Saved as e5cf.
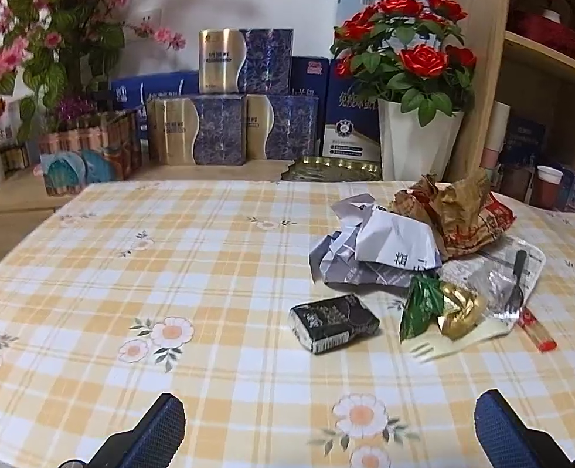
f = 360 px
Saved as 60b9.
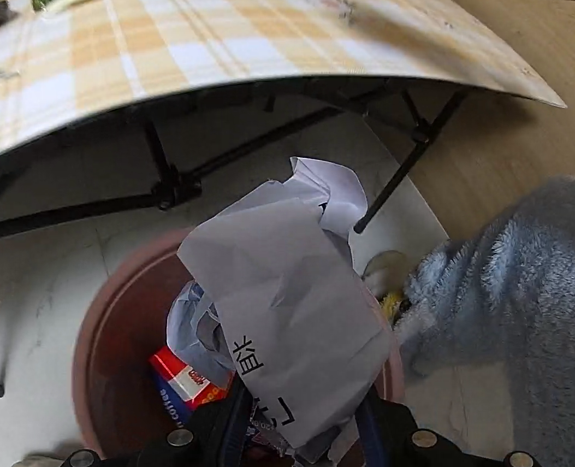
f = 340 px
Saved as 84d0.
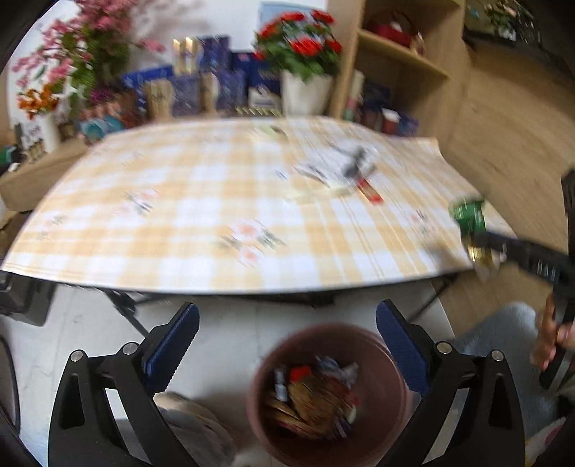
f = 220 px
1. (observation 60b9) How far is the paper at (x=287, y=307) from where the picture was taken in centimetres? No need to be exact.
It's roughly 10 cm from the lens.
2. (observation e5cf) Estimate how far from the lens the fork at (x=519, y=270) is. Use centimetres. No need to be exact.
35 cm from the camera.
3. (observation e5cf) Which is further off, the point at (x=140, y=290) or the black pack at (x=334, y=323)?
My answer is the point at (x=140, y=290).
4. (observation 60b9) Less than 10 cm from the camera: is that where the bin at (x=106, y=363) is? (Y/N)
N.
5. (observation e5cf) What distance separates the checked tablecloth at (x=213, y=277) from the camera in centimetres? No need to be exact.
About 37 cm.
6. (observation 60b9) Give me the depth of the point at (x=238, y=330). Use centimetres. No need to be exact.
About 10 cm.
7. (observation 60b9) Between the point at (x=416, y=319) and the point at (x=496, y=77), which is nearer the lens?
That would be the point at (x=496, y=77).
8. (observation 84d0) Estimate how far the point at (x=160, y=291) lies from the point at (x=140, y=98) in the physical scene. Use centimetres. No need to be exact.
Somewhere around 89 cm.
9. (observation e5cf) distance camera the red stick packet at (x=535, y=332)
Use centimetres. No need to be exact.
Estimated at 29 cm.
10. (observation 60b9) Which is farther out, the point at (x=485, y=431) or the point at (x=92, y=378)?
My answer is the point at (x=485, y=431).
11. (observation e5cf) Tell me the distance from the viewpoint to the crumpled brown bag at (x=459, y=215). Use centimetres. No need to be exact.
Somewhere near 36 cm.
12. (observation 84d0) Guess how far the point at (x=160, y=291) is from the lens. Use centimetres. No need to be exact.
Somewhere near 18 cm.
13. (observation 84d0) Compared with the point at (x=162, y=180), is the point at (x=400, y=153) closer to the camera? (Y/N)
N.
